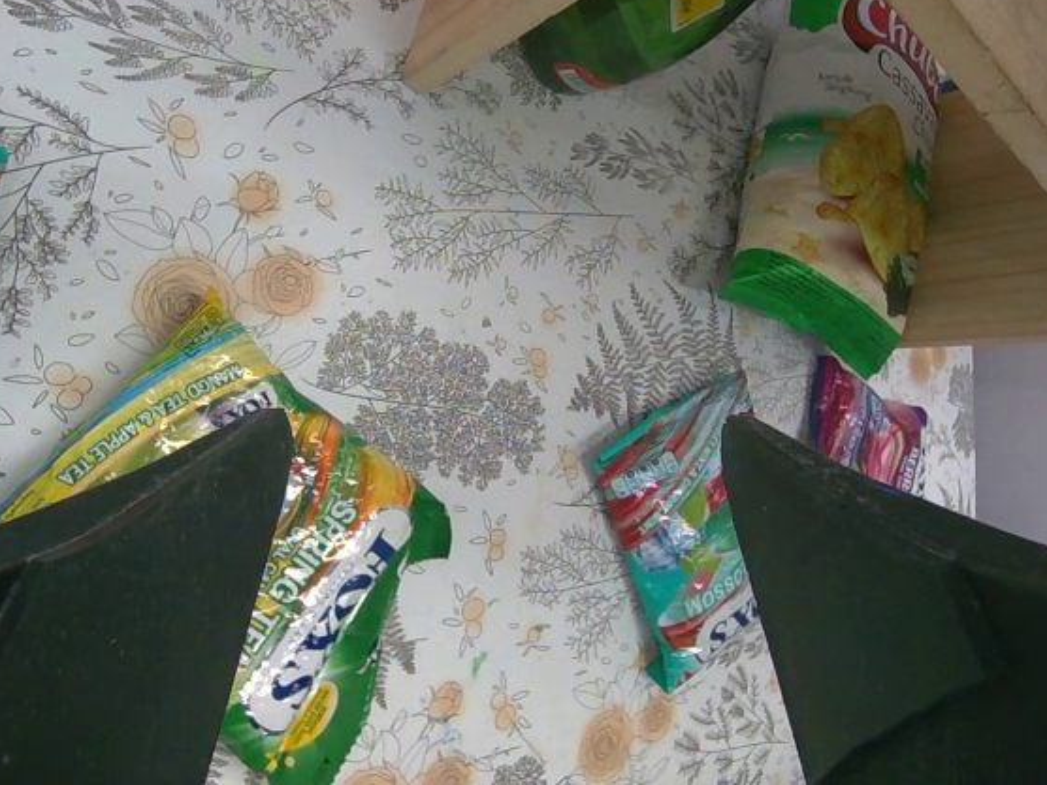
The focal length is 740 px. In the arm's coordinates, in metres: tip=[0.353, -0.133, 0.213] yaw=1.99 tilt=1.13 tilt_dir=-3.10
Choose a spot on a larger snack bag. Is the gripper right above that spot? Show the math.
Larger snack bag: at (833, 219)
Where the gripper would land: (218, 429)
Gap right in the image: about 0.333 m
Gap up in the image: about 0.130 m
Image right, in the arm's axes = (cos(yaw), sin(yaw)) = (cos(1.99), sin(1.99)) = (-0.407, 0.913)
Image up, in the arm's axes = (-sin(yaw), cos(yaw)) = (-0.913, -0.407)
Move = gap right * image right + gap up * image up = 0.333 * (-0.407, 0.913) + 0.130 * (-0.913, -0.407) = (-0.254, 0.251) m
Goal = tip + move = (0.353, -0.133) + (-0.254, 0.251) = (0.099, 0.118) m
Length of the move = sqrt((-0.254)^2 + 0.251^2) = 0.357 m
Lined up (within 0.02 m)? 0.357 >= 0.02, so no
